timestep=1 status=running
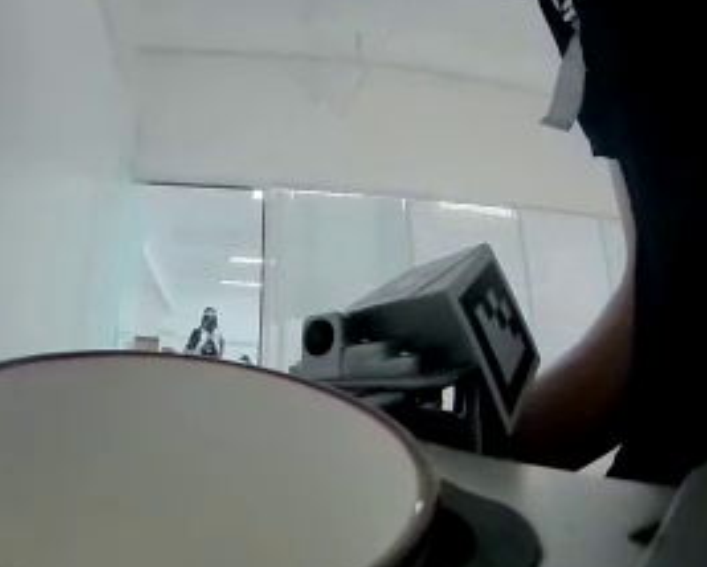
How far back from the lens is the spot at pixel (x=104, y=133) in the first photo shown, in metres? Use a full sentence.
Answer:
The spot at pixel (x=104, y=133) in the first photo shown is at a depth of 1.7 m.
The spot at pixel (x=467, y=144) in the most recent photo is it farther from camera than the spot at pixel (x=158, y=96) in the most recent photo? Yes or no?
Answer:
yes
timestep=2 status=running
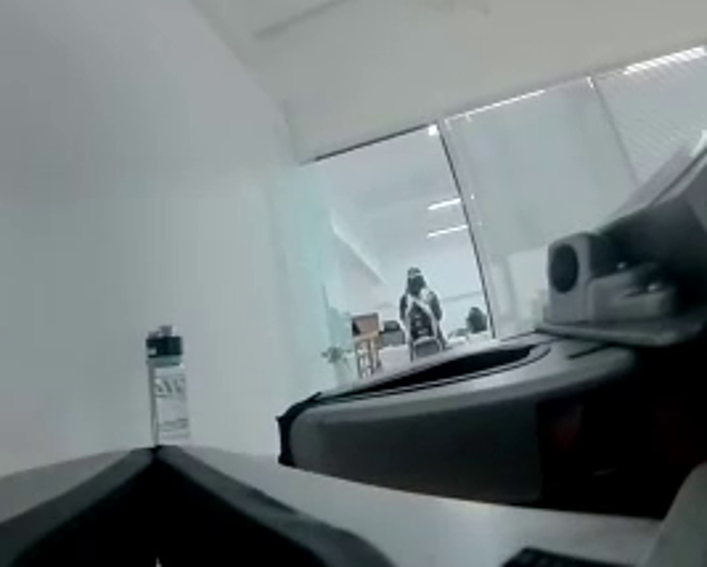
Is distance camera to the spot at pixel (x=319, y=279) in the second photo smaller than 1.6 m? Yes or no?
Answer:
no
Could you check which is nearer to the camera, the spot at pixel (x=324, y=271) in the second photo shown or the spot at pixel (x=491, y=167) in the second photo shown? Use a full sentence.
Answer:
When the spot at pixel (x=324, y=271) in the second photo shown and the spot at pixel (x=491, y=167) in the second photo shown are compared by distance to the camera, the closer is the spot at pixel (x=324, y=271) in the second photo shown.
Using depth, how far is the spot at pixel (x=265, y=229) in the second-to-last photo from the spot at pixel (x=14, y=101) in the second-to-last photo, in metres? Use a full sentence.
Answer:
The actual distance between the spot at pixel (x=265, y=229) in the second-to-last photo and the spot at pixel (x=14, y=101) in the second-to-last photo is close to 2.6 m.
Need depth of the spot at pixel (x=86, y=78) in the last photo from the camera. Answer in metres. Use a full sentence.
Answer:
The camera is separated from the spot at pixel (x=86, y=78) in the last photo by 0.7 m.
